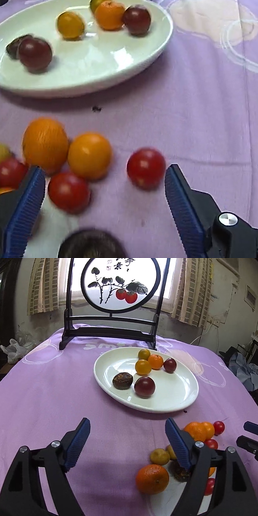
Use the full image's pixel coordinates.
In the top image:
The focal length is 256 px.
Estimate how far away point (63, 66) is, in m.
0.300
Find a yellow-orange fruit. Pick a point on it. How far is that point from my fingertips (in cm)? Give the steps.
Where the fingertips would meet: pixel (107, 175), depth ≈ 12.9 cm
Yellow-orange fruit: pixel (70, 24), depth ≈ 32.3 cm
Forward = object depth − fingertip depth = 32.3 − 12.9 = 19.4 cm
Right of the fingertips ≈ -4.7 cm
Down from the fingertips ≈ -14.3 cm
Distance = √(forward² + right² + down²) = √(19.4² + (-4.7)² + (-14.3)²) = 24.6 cm
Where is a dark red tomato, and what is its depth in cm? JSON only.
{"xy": [34, 54], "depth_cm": 27.4}
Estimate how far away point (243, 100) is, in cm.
23.2
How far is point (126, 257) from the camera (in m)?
0.147
